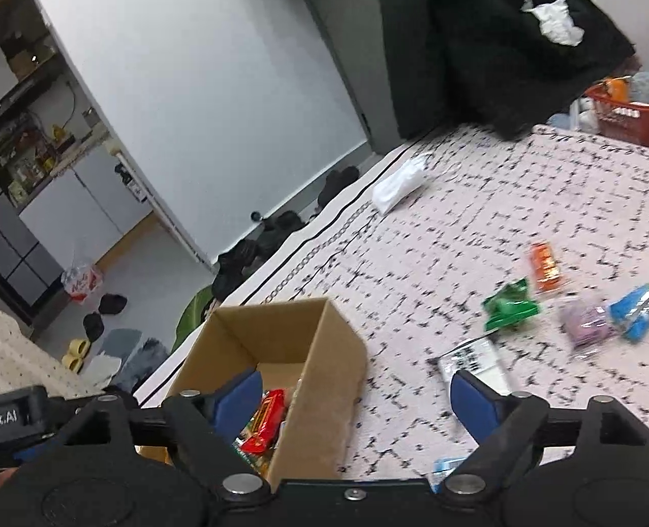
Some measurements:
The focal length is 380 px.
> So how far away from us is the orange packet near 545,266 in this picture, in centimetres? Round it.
About 33 centimeters.
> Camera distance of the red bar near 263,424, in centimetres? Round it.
The camera is 32 centimeters from the red bar near 263,424.
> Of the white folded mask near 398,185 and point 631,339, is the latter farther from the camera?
No.
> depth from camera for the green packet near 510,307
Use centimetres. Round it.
The camera is 30 centimeters from the green packet near 510,307.
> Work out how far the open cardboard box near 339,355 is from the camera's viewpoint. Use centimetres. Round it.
About 32 centimeters from the camera.
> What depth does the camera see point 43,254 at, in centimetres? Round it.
Point 43,254 sits about 242 centimeters away.
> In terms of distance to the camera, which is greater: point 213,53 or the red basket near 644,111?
Point 213,53 is deeper.
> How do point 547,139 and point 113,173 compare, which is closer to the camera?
Point 547,139 is the nearer one.
